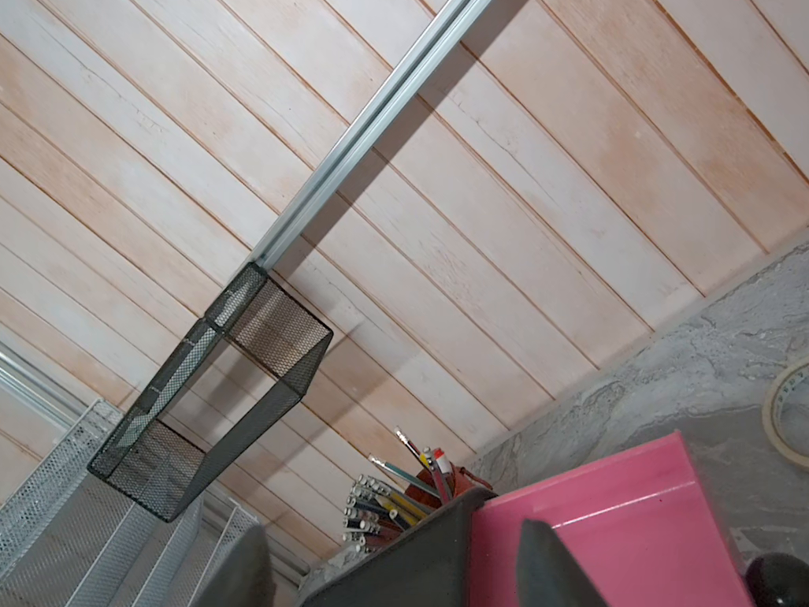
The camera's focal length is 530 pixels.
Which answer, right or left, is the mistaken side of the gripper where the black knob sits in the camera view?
left
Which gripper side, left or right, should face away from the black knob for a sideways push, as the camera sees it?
left
